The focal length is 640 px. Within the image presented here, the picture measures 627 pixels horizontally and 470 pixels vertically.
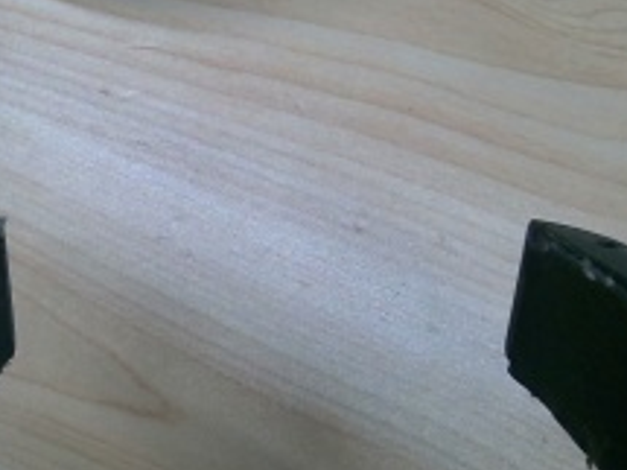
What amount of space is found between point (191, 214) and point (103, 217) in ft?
0.065

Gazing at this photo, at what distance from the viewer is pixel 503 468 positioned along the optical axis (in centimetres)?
14.1

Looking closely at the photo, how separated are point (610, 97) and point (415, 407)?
104mm

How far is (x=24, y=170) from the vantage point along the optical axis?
13.6 cm

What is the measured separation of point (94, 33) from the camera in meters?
0.153

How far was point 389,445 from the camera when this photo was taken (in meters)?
0.136

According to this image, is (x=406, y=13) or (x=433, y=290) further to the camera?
(x=406, y=13)

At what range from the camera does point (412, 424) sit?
0.139 m

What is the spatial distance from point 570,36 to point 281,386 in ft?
0.425

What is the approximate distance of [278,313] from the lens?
0.140 m

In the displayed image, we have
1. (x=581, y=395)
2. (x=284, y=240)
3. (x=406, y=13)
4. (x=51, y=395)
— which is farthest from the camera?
(x=406, y=13)

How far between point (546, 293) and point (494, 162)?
0.268 feet

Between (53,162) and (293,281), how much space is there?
6.1 cm

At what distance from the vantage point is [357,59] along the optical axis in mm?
169

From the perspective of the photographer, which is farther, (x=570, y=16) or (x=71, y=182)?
(x=570, y=16)

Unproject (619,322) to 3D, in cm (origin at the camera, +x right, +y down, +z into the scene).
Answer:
(3.5, 1.0, 8.0)

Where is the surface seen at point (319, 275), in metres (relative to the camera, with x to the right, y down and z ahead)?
(0.001, 0.009, 0.145)

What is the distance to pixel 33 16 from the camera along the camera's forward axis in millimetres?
150

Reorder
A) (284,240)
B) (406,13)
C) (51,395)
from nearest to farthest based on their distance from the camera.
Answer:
(51,395) < (284,240) < (406,13)

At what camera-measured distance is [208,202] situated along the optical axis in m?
0.145

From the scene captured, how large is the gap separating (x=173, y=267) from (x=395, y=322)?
0.051 m

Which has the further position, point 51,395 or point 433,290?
point 433,290

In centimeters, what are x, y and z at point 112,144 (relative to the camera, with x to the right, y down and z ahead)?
(-4.7, -2.1, 14.3)
